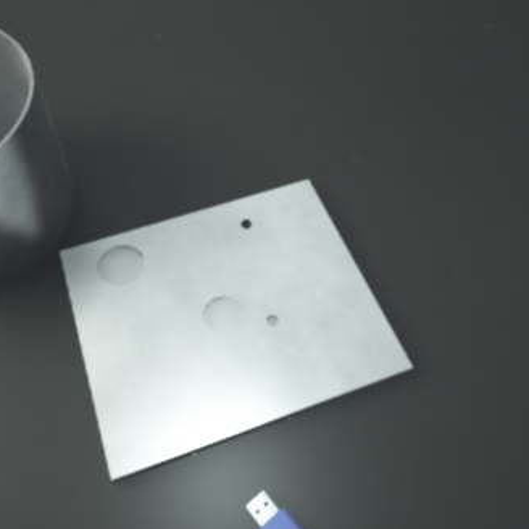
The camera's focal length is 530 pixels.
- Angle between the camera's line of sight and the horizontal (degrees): 61
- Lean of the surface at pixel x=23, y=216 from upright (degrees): 1
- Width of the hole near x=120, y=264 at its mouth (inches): 1
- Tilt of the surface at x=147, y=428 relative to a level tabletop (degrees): 0
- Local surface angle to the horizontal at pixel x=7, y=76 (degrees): 89
